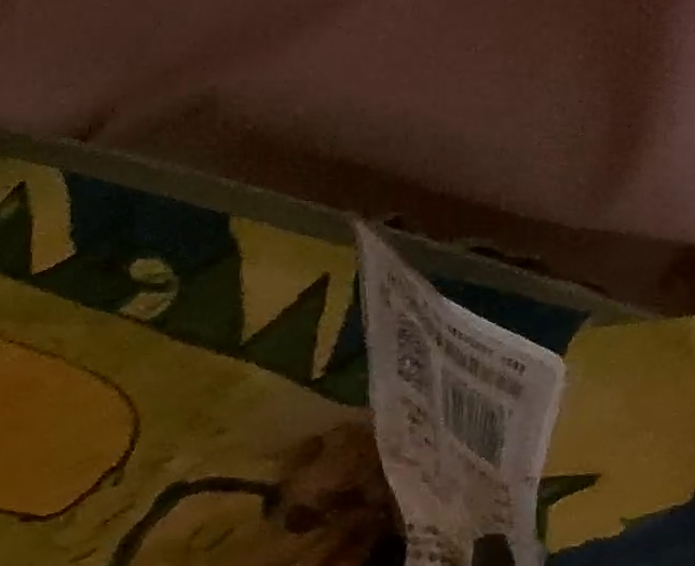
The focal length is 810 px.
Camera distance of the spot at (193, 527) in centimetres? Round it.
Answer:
The depth is 22 cm.
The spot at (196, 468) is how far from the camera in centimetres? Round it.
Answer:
24 cm.
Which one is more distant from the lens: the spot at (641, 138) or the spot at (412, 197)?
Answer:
That would be the spot at (412, 197).
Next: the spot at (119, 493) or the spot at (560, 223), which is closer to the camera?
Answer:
The closer one is the spot at (119, 493).
